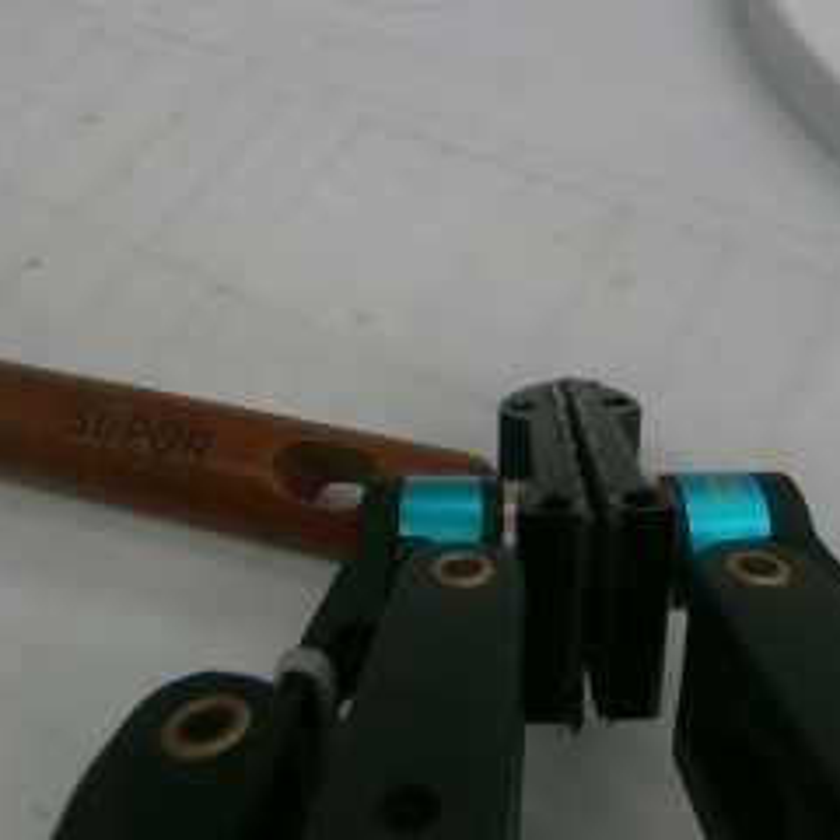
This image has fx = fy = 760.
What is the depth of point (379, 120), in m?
0.16
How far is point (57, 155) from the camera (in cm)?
16.1
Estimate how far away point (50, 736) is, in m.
0.10
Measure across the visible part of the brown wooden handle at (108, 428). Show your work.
Real size ≈ 1.7 cm
Edge pixels: (94, 499), (117, 386)
Size in the image = sqrt((117 - 94)^2 + (499 - 386)^2) = 115 px
